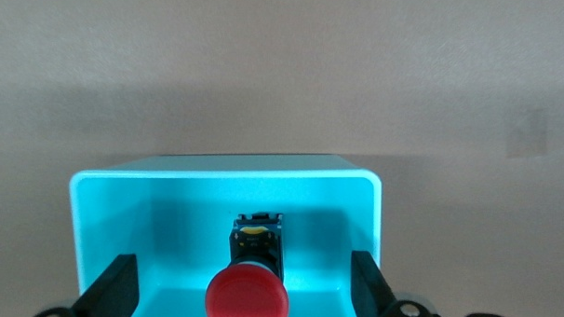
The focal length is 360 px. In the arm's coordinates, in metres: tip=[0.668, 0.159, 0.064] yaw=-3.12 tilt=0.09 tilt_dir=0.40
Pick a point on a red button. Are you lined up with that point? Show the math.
Red button: at (248, 302)
Going straight down, the gripper lands at: (246, 259)
Gap right in the picture ≈ 0.001 m
Gap up in the picture ≈ -0.016 m
Picture right, in the arm's axes = (cos(yaw), sin(yaw)) = (cos(-3.12), sin(-3.12)) = (-1.000, -0.022)
Picture up, in the arm's axes = (-sin(yaw), cos(yaw)) = (0.022, -1.000)
Move = gap right × picture right + gap up × picture up = 0.001 × (-1.000, -0.022) + (-0.016) × (0.022, -1.000) = (-0.001, 0.016) m
Target = tip + move = (0.668, 0.159) + (-0.001, 0.016) = (0.667, 0.175) m
Length of the move = √((-0.001)² + 0.016²) = 0.016 m
Lined up (within 0.02 m)? 0.016 < 0.02, so yes
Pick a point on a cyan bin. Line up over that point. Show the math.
Cyan bin: at (221, 174)
Going straight down, the gripper lands at: (246, 259)
Gap right in the picture ≈ -0.011 m
Gap up in the picture ≈ 0.038 m
Picture right, in the arm's axes = (cos(yaw), sin(yaw)) = (cos(-3.12), sin(-3.12)) = (-1.000, -0.022)
Picture up, in the arm's axes = (-sin(yaw), cos(yaw)) = (0.022, -1.000)
Move = gap right × picture right + gap up × picture up = -0.011 × (-1.000, -0.022) + 0.038 × (0.022, -1.000) = (0.012, -0.038) m
Target = tip + move = (0.668, 0.159) + (0.012, -0.038) = (0.680, 0.121) m
Length of the move = √(0.012² + (-0.038)²) = 0.040 m
Lined up to begin with (within 0.02 m)? 0.040 ≥ 0.02, so no
